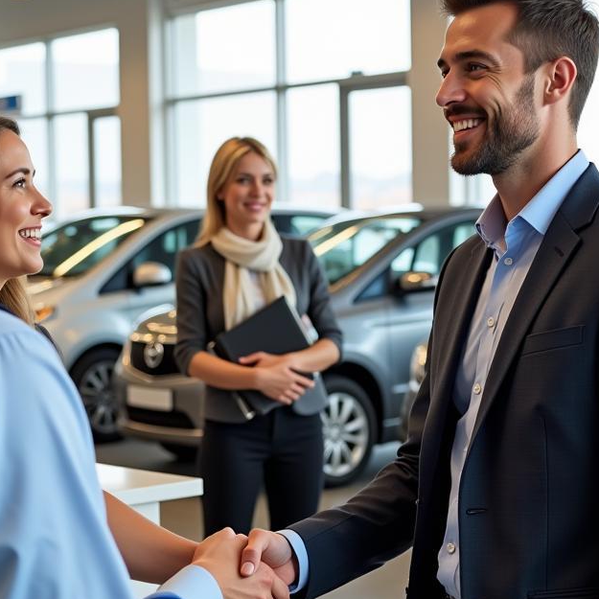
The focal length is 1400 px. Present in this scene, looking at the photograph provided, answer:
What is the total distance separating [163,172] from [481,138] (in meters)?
15.2

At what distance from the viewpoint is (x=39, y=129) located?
19.5 meters

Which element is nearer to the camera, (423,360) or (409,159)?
(423,360)

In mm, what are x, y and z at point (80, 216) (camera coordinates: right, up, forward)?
(-1604, 613, 10226)

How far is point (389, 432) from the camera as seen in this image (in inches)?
319

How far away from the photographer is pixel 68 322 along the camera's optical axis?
9.03 meters

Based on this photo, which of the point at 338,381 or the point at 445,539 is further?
the point at 338,381

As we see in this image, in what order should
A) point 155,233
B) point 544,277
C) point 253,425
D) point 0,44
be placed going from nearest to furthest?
point 544,277 < point 253,425 < point 155,233 < point 0,44

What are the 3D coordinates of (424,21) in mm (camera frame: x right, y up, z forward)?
(1182, 2642, 13429)

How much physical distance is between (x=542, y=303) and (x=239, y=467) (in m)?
2.35

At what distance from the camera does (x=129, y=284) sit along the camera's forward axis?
9.36m

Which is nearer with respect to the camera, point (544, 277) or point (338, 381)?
point (544, 277)

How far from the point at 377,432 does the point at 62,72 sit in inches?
476

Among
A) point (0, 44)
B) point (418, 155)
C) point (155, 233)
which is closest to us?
point (155, 233)

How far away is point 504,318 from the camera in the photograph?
208 centimetres

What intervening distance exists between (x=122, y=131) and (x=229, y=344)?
13.5 m

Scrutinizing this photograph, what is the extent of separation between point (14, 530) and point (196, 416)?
647cm

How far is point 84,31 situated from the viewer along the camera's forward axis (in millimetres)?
18351

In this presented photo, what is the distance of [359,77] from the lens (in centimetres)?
1477

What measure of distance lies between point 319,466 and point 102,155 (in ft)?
47.5

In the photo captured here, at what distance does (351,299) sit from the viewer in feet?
26.5

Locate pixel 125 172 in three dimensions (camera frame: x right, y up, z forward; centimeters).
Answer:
(-219, 160, 1750)

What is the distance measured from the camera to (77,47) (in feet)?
61.1
